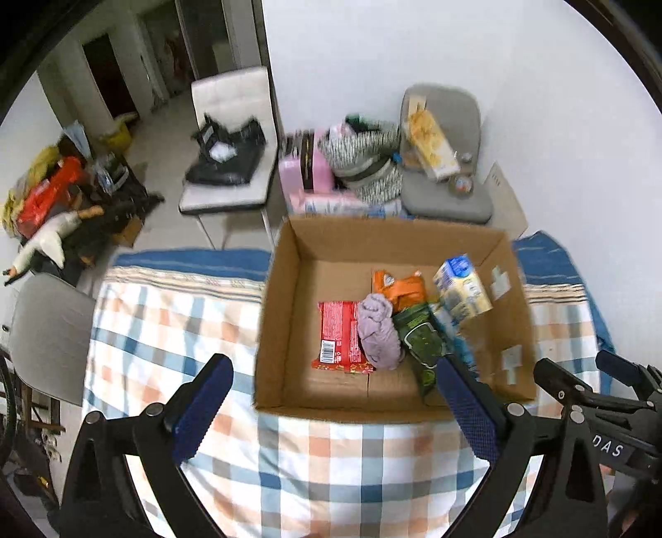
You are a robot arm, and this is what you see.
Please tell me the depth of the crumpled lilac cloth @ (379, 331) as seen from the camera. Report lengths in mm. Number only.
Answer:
313
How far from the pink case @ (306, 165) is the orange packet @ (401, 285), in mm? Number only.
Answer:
817
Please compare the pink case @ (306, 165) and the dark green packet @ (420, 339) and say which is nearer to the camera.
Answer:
dark green packet
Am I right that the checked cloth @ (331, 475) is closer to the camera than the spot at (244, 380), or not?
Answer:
Yep
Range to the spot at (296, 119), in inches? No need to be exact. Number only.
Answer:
42
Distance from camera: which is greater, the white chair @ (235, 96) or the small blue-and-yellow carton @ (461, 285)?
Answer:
white chair
